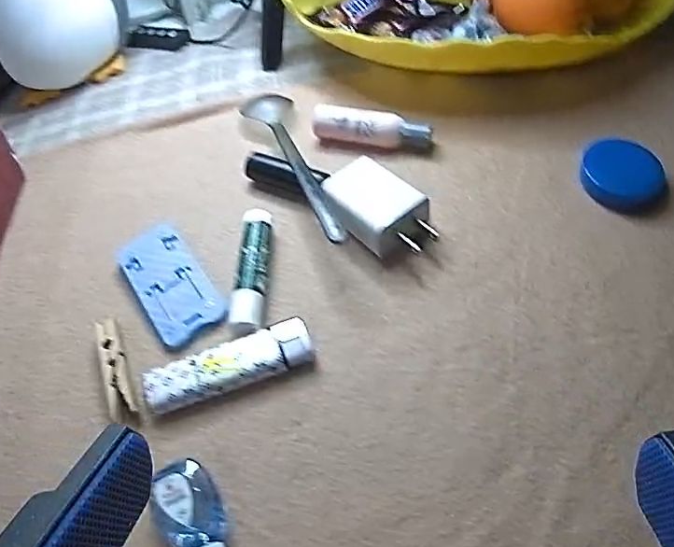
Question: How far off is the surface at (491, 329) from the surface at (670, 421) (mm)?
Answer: 94 millimeters

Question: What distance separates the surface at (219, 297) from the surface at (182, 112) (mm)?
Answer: 169 millimeters

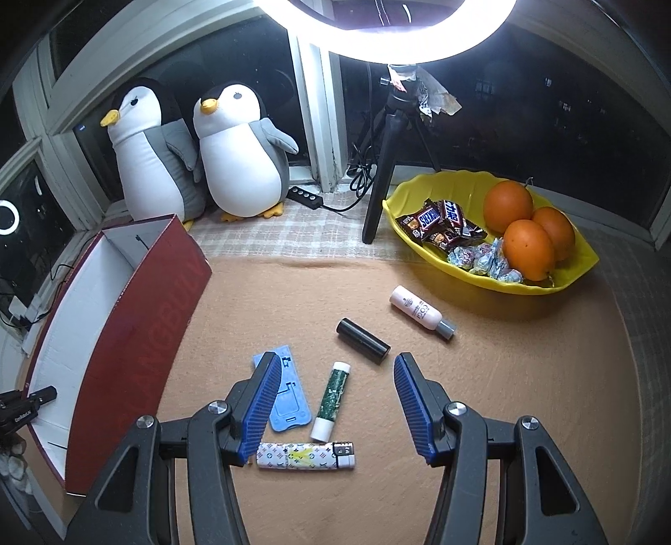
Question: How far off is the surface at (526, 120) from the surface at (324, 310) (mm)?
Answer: 434 millimeters

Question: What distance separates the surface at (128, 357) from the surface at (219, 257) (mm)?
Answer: 192 millimeters

